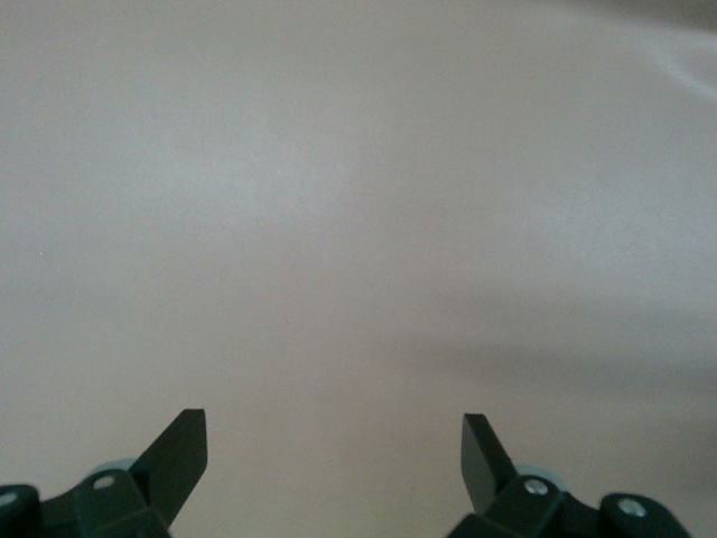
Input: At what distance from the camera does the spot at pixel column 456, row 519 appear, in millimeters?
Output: around 672 millimeters
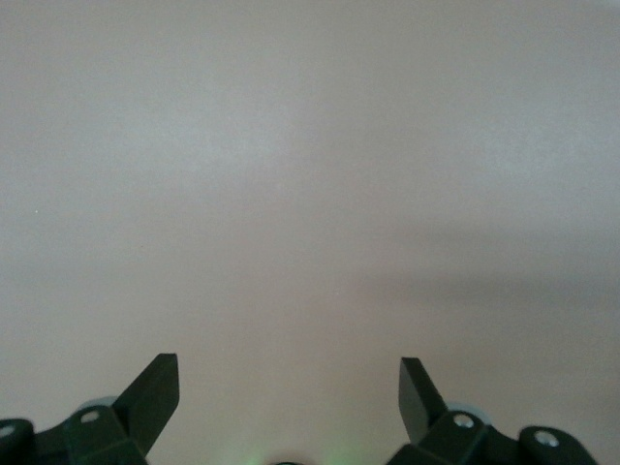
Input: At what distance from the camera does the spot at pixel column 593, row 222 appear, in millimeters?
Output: around 617 millimeters
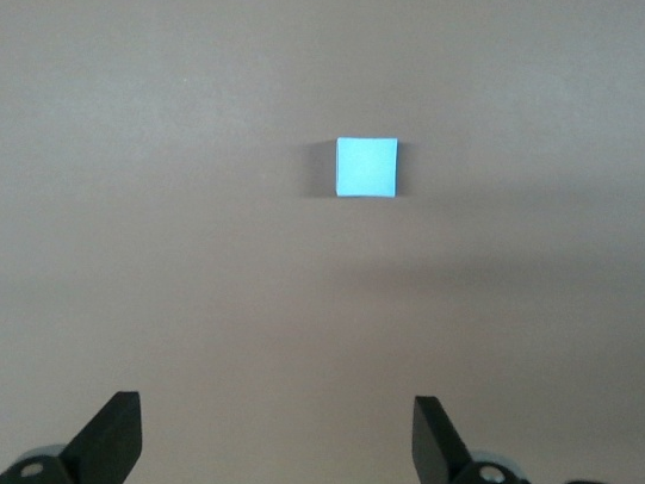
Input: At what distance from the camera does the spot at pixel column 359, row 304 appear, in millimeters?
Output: around 571 millimeters
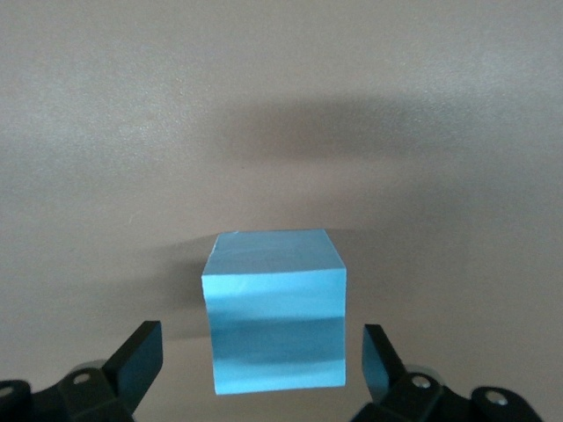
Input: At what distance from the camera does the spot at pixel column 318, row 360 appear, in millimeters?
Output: around 150 millimeters
